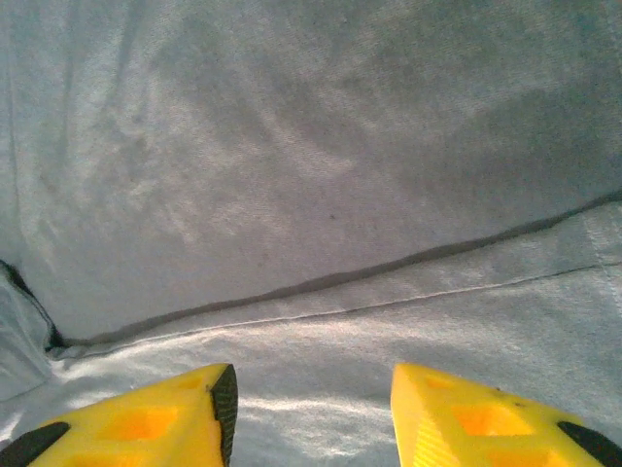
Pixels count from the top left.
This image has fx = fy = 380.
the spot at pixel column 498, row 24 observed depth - 11 cm
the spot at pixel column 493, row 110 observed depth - 12 cm
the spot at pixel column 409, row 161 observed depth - 13 cm
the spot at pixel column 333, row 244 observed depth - 16 cm
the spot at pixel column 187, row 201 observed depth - 19 cm
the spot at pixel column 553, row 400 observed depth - 14 cm
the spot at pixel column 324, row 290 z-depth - 17 cm
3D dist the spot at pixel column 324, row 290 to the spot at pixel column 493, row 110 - 10 cm
